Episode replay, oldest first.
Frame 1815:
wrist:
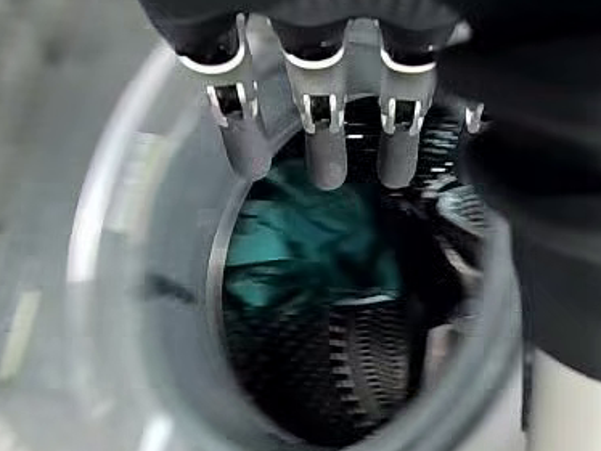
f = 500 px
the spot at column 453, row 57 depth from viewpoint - 6.4 cm.
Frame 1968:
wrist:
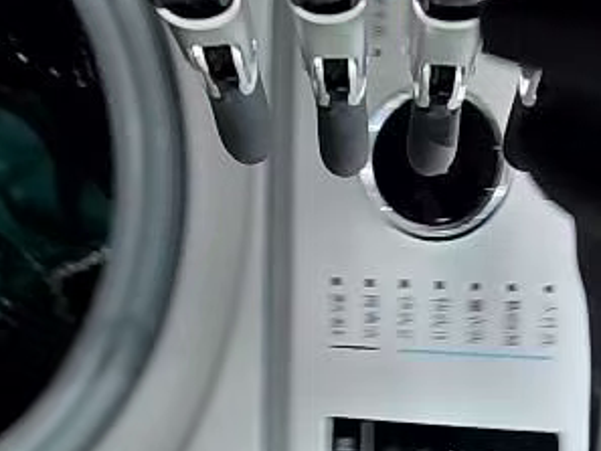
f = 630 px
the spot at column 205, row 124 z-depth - 29.5 cm.
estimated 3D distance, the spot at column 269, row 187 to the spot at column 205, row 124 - 4.4 cm.
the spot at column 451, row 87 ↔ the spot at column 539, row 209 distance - 10.7 cm.
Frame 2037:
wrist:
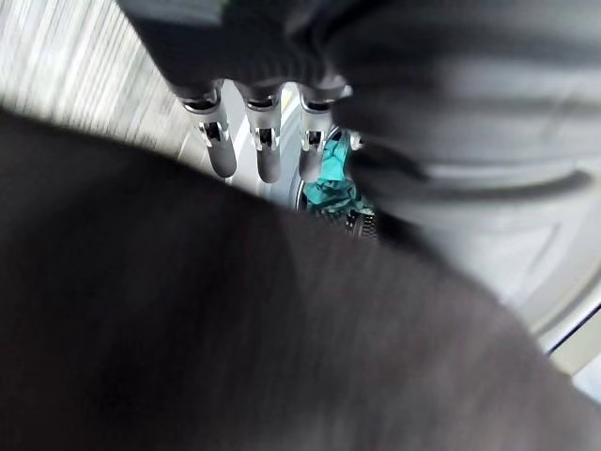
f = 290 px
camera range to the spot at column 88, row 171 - 8.2 cm.
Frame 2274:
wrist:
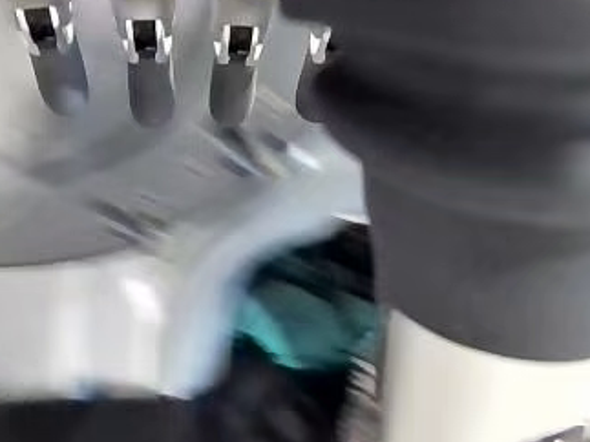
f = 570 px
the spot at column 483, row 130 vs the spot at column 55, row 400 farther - The spot at column 55, row 400.
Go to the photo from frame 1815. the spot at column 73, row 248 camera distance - 51.3 cm.
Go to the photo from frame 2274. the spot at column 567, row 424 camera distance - 8.5 cm.
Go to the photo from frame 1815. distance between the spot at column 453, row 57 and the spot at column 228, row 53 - 8.7 cm.
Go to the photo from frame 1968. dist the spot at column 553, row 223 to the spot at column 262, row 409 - 14.4 cm.
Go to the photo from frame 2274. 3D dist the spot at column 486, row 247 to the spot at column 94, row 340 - 40.8 cm.
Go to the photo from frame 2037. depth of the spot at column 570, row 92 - 3.7 cm.
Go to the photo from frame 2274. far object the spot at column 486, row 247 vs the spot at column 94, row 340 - The spot at column 94, row 340.
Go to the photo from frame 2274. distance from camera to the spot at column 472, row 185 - 6.6 cm.
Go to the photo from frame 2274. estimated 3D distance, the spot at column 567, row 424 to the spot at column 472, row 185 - 4.3 cm.
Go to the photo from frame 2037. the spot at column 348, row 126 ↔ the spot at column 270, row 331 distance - 4.5 cm.
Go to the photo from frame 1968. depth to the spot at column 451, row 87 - 14.8 cm.
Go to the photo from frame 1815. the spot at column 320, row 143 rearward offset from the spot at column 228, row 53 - 4.7 cm.
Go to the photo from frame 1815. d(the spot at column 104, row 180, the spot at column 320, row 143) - 36.8 cm.
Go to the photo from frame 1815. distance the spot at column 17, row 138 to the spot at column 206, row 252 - 29.1 cm.
